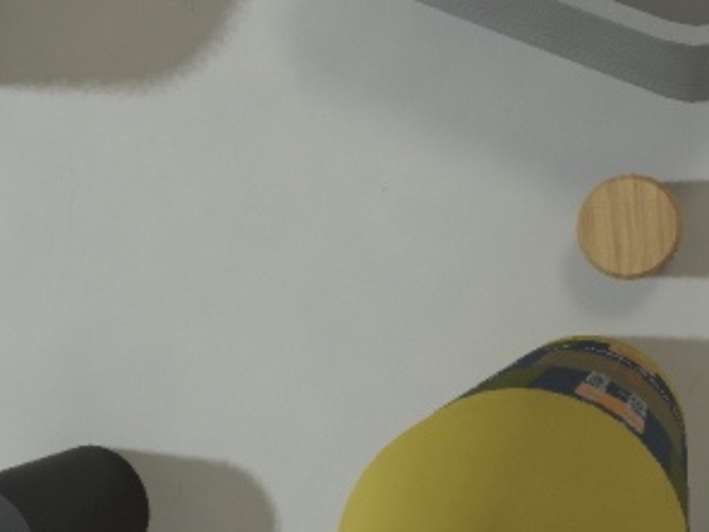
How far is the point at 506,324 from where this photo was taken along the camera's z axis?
239 millimetres

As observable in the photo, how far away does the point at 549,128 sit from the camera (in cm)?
23.4

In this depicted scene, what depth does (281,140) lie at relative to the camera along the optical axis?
0.264m

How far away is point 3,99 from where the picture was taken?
300 mm
